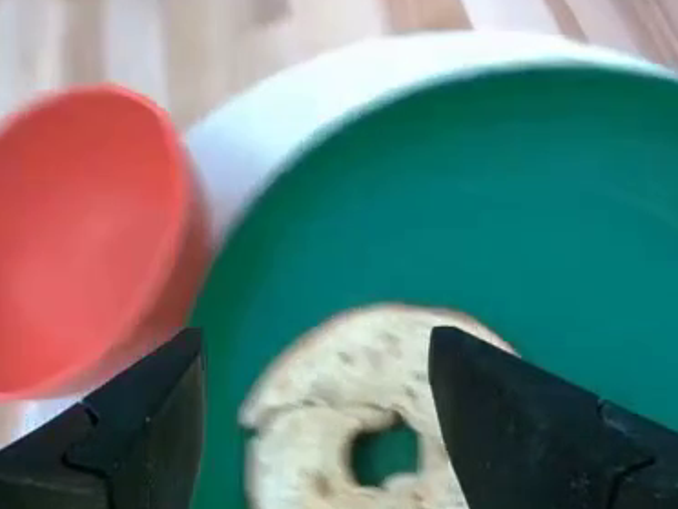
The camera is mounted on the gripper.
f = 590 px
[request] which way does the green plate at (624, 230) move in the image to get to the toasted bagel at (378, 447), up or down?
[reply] down
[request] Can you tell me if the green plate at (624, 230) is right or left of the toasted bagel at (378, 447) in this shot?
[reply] right
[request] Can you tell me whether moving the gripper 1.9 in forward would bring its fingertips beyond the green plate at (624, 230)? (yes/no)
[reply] no
